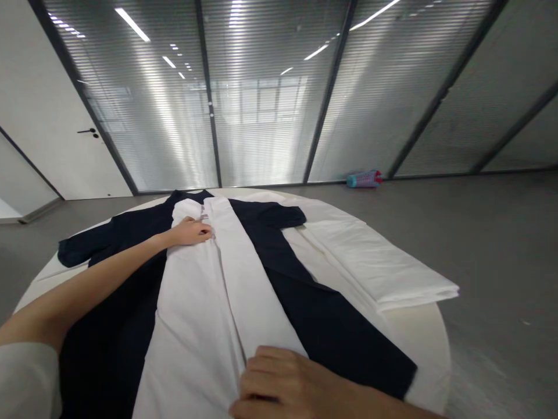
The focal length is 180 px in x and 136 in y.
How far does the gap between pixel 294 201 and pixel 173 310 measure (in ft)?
1.683

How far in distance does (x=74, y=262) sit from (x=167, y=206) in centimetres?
30.6

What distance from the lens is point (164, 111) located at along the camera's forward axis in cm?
275.4

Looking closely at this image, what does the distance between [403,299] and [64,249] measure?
73.2cm

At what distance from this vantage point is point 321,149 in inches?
93.78

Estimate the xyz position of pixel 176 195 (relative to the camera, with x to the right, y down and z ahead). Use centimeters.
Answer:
(-37.1, -7.1, 60.8)

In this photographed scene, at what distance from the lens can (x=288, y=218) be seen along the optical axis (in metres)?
0.545

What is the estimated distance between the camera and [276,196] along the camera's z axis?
664 mm

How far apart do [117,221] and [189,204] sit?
0.770ft

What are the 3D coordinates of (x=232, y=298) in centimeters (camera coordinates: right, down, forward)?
(-7.6, 19.4, 29.5)

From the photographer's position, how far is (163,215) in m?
0.510

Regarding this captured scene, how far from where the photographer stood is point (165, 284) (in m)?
0.290

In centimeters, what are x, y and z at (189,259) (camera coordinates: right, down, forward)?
(-18.4, 13.9, 35.2)

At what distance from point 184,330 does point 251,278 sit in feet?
0.472

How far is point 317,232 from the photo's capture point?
1.527 ft

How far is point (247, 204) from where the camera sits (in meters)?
0.599

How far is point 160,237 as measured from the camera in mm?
344
